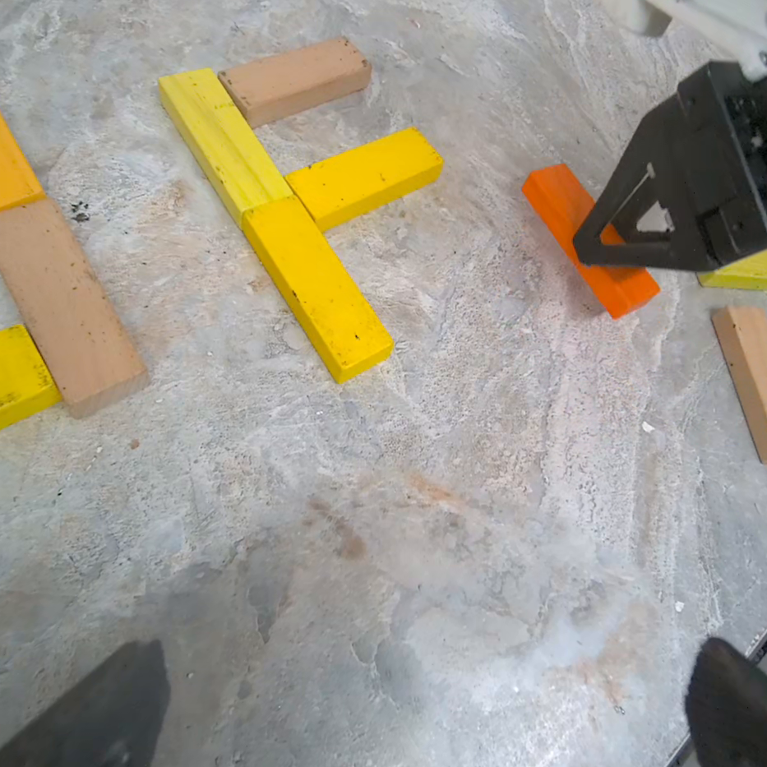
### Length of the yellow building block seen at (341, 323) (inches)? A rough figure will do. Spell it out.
Four inches.

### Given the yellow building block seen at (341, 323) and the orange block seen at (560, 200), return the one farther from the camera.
The orange block.

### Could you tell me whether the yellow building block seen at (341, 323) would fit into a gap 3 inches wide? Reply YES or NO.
YES.

